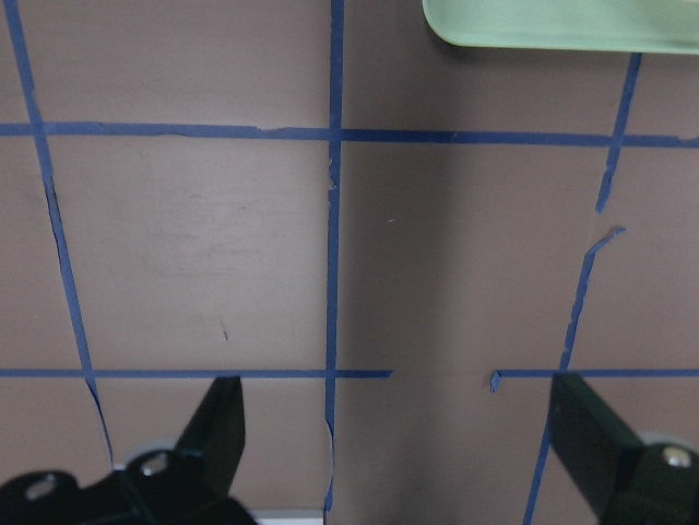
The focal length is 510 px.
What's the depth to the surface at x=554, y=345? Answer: ~51.5 centimetres.
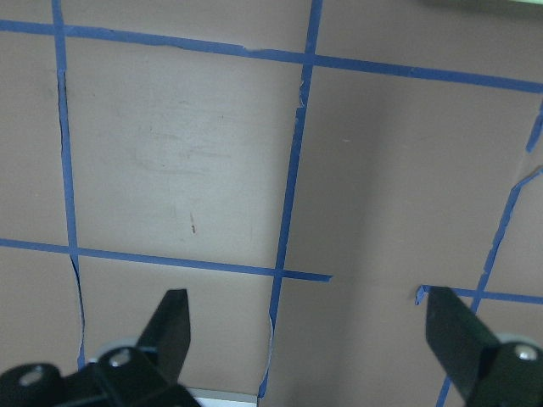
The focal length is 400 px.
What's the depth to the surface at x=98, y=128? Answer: ~40.8 centimetres.
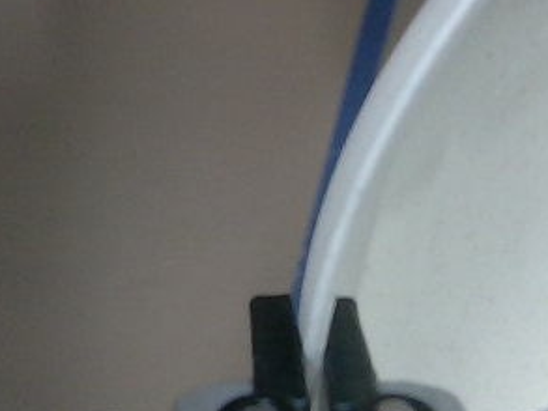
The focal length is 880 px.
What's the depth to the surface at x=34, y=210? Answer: ~26.1 centimetres.
